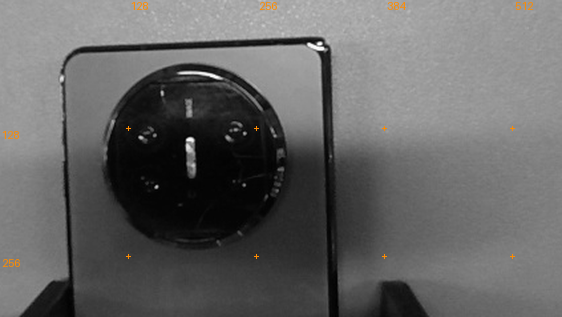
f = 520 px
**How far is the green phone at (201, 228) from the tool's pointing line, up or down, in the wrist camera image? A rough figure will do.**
33 millimeters up

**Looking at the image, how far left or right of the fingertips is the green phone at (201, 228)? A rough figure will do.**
5 millimeters left

